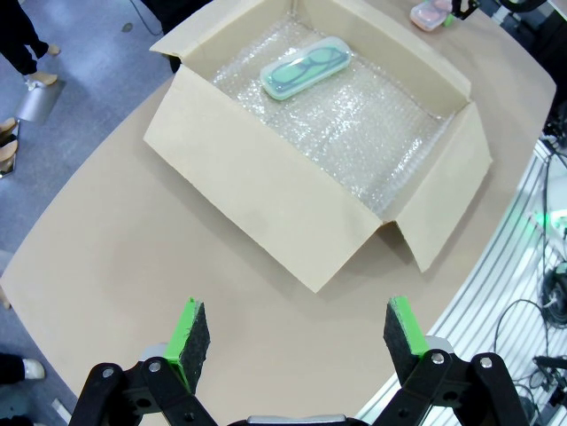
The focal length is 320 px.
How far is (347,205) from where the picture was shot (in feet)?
1.225

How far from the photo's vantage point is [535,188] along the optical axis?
65.0cm

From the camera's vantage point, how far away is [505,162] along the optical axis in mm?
504

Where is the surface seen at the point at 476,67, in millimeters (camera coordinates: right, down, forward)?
(411, -319, 545)

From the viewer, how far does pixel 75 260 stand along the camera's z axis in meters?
0.438

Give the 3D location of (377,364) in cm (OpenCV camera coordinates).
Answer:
(14.1, 21.7, 43.1)

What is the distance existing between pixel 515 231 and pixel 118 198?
0.834 metres

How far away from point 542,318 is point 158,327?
860 millimetres

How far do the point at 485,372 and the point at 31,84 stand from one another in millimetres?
2233

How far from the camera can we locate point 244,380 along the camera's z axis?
41.9cm

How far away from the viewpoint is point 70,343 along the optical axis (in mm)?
411

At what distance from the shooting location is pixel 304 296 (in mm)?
446

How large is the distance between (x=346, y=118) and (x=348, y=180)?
10.6cm

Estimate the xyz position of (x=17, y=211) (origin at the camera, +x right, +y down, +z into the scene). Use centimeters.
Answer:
(-144.8, -3.4, 132.0)

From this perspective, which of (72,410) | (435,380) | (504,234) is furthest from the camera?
(72,410)

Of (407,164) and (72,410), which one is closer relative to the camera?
(407,164)

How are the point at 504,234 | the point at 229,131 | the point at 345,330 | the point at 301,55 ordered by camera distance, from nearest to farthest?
the point at 229,131 → the point at 345,330 → the point at 301,55 → the point at 504,234

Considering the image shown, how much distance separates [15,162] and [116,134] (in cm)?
155.0

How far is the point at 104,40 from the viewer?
60.82 inches

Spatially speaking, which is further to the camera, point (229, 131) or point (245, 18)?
point (245, 18)

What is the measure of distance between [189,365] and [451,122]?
1.593 ft

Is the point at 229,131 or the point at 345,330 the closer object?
the point at 229,131

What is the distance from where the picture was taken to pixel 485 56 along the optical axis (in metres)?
0.555
